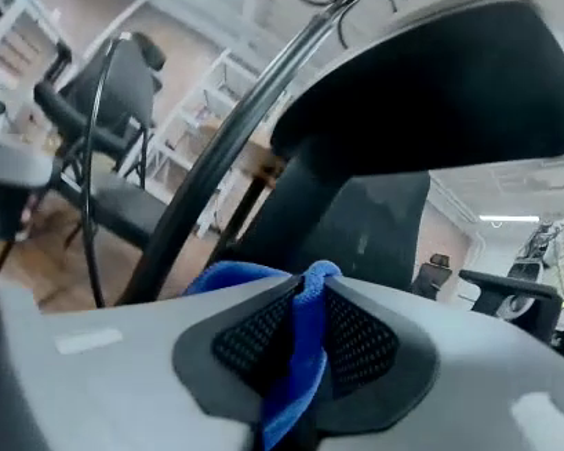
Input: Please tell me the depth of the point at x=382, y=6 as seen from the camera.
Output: I'd say 116.0 centimeters.
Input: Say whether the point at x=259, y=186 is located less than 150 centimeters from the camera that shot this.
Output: Yes
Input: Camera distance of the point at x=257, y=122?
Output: Roughly 29.6 centimeters.
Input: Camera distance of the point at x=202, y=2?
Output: It's roughly 180.0 centimeters from the lens.
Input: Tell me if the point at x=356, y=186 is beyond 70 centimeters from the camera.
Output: No
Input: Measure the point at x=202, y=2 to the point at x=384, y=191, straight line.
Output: Around 357.8 centimeters, point to point.
